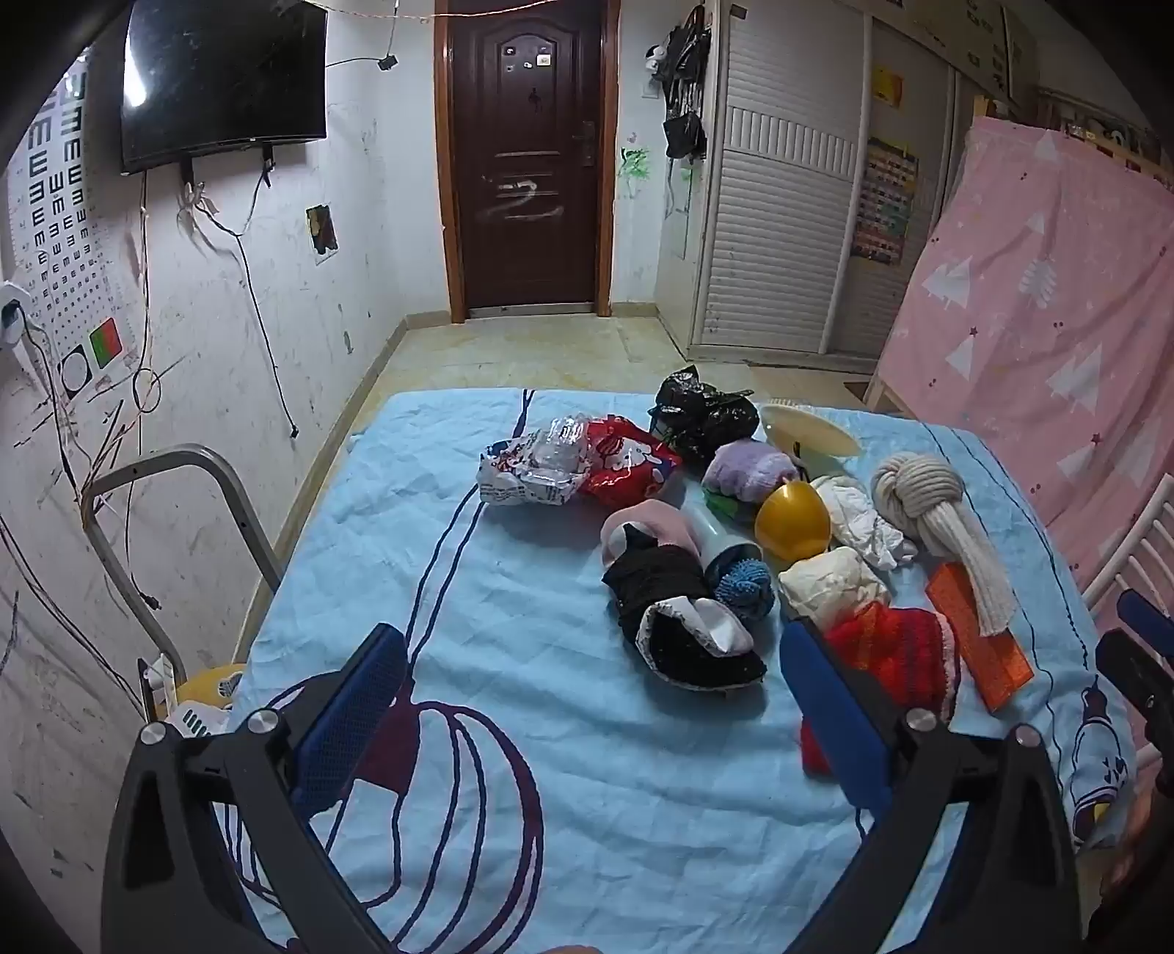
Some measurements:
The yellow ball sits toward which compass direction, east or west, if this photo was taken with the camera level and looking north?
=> east
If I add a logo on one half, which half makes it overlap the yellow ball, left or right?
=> right
